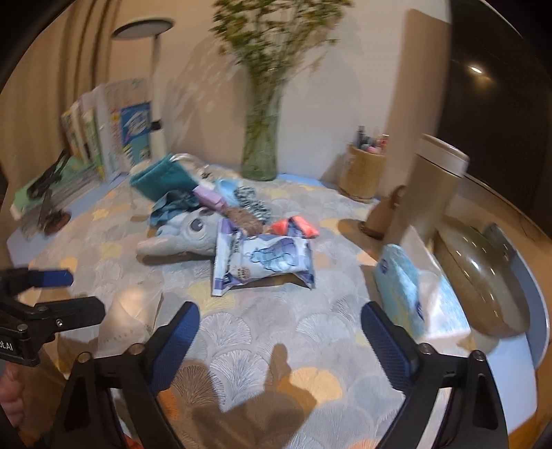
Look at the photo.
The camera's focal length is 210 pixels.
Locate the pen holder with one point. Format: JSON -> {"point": [366, 176]}
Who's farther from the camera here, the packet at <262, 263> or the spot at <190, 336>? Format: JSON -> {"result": "packet at <262, 263>"}
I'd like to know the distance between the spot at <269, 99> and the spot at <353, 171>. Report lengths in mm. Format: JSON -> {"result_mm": 238}
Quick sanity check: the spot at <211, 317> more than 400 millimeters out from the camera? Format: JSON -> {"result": false}
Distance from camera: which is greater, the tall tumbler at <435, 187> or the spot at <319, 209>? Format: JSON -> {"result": "spot at <319, 209>"}
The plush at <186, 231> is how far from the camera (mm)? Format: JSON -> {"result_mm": 240}
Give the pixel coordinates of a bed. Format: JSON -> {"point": null}
